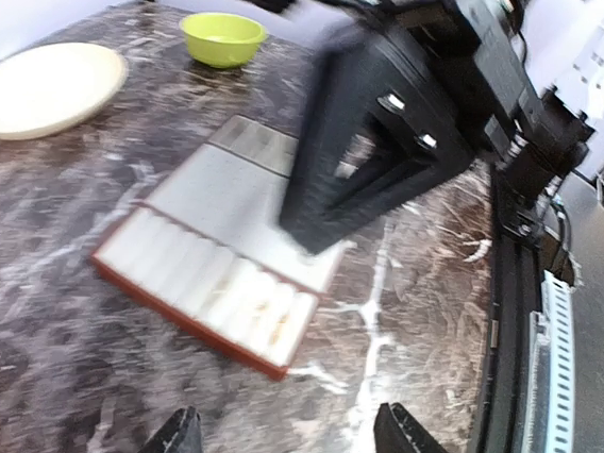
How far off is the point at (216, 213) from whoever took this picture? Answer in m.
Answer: Close to 0.269 meters.
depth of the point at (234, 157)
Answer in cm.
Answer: I'd say 31.2 centimeters.
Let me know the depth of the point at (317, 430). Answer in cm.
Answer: Approximately 20.9 centimeters.
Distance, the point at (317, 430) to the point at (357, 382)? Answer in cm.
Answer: Somewhere around 4.6 centimeters.
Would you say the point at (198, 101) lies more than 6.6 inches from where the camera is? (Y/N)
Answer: Y
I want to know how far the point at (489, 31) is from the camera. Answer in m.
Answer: Roughly 0.106 meters from the viewpoint.
